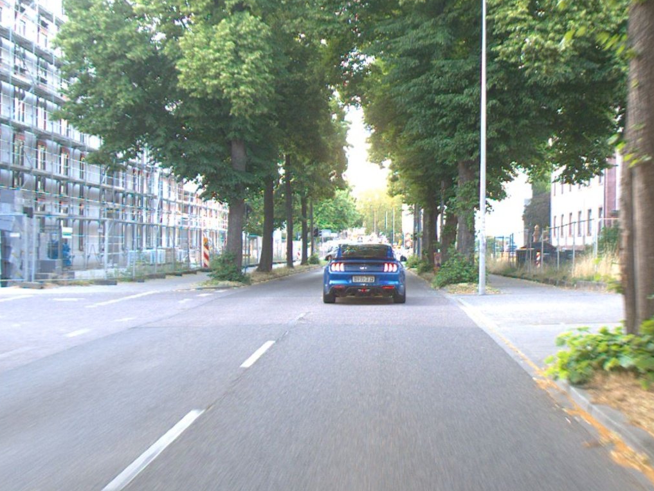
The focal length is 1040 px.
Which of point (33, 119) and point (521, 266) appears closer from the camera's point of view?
point (521, 266)

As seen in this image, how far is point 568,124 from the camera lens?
35486mm

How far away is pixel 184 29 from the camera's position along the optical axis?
33.9 metres

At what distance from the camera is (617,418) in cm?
819

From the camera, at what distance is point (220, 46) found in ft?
105

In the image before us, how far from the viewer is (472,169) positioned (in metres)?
34.7

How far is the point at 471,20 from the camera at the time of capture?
108 feet

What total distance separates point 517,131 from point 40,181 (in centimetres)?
3300

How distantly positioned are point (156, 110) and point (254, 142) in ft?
14.8

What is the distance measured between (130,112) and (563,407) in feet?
103

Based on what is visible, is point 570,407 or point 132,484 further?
point 570,407

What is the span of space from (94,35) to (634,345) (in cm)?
2954

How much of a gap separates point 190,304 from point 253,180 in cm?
1444

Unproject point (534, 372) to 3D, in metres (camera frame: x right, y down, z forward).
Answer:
(2.34, 1.37, 11.59)

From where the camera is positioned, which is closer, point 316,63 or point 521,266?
point 316,63

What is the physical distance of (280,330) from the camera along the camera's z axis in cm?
1639

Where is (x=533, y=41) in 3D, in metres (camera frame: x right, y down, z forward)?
(5.73, -5.40, 28.42)

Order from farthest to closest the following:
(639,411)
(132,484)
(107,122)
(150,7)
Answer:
1. (107,122)
2. (150,7)
3. (639,411)
4. (132,484)

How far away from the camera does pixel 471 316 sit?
64.7 ft

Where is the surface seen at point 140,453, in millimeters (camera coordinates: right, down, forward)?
(-1281, 1370, 7312)

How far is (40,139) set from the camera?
183ft

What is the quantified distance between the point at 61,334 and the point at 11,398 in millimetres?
7102

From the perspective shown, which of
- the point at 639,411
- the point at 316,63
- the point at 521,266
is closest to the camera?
the point at 639,411
